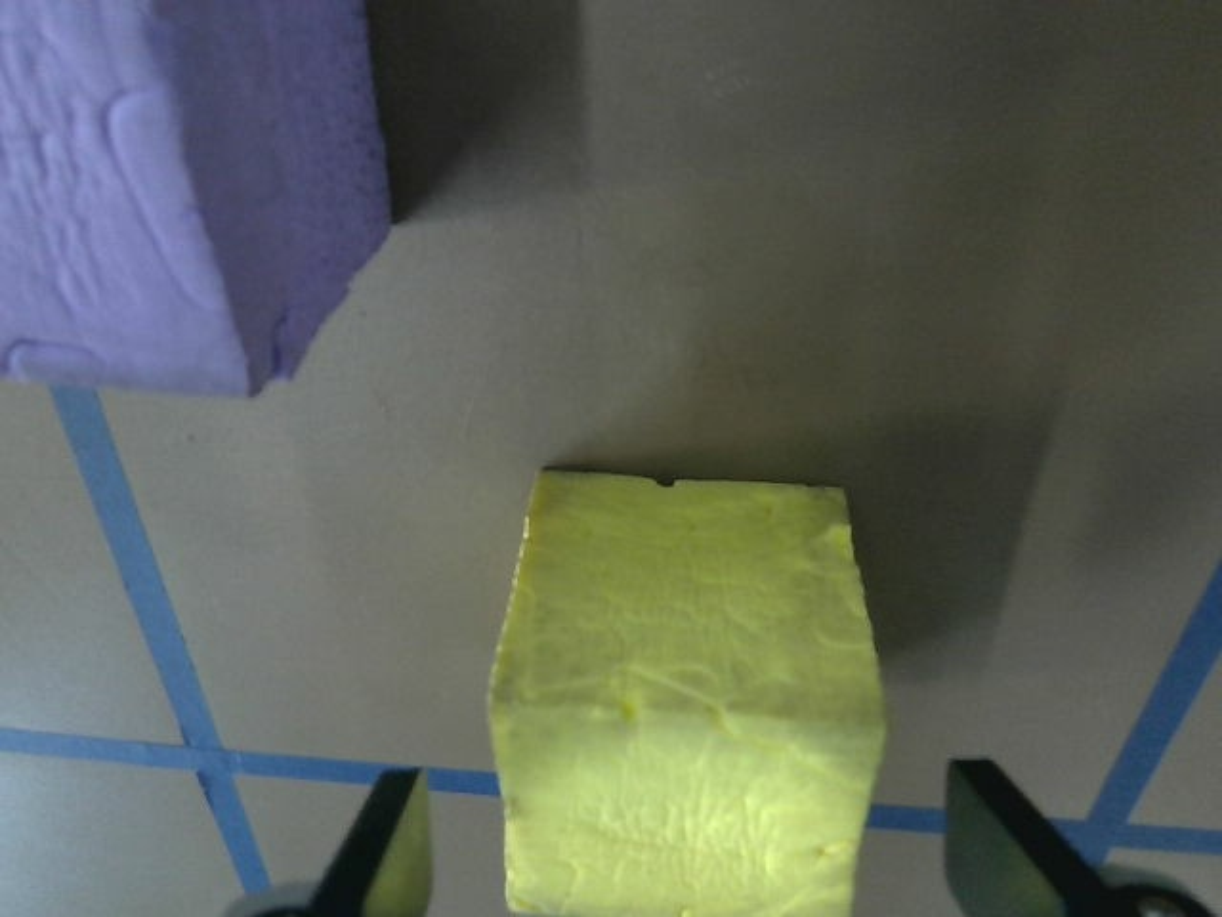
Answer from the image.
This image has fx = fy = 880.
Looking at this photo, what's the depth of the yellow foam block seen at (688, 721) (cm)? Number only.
13.2

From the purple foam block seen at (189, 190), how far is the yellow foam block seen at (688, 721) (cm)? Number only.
9.6

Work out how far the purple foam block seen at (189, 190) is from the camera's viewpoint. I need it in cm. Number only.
9.4

